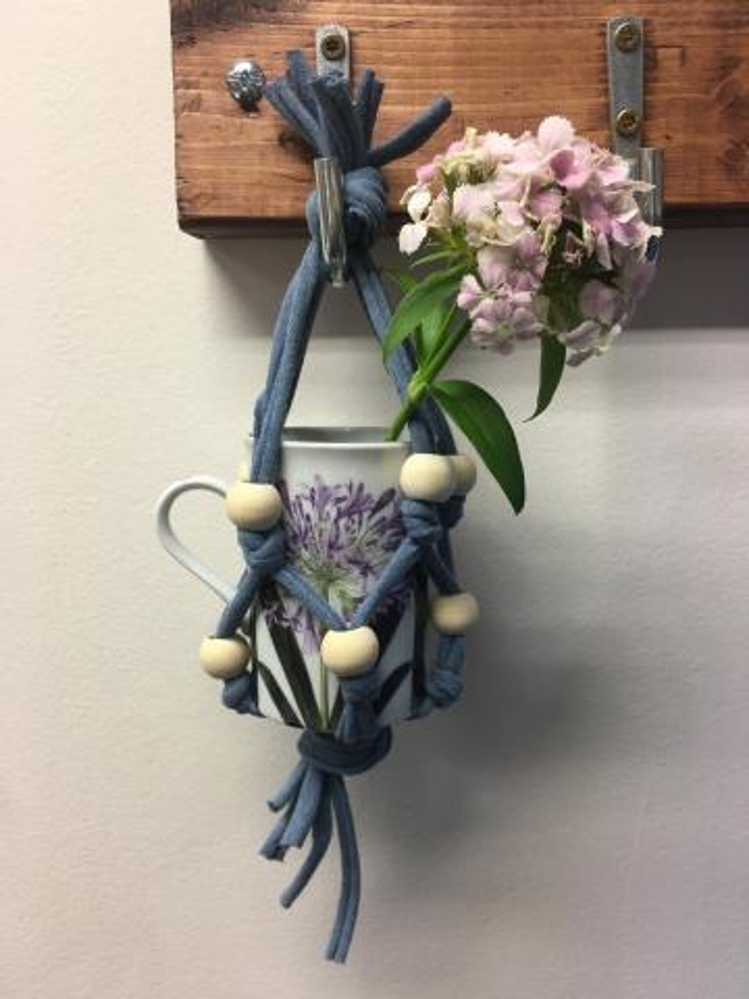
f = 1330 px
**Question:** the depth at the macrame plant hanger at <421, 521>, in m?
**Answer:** Close to 0.460 meters.

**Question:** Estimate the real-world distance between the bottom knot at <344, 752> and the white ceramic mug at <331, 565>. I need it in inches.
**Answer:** Somewhere around 3.1 inches.

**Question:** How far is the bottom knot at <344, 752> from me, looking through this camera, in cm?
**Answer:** Depth: 49.8 centimeters.

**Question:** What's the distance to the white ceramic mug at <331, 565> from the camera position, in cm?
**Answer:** 46.6 centimeters or so.

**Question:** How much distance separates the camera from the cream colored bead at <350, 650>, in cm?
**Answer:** Close to 45.2 centimeters.

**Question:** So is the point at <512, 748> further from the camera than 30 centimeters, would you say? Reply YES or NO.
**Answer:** YES

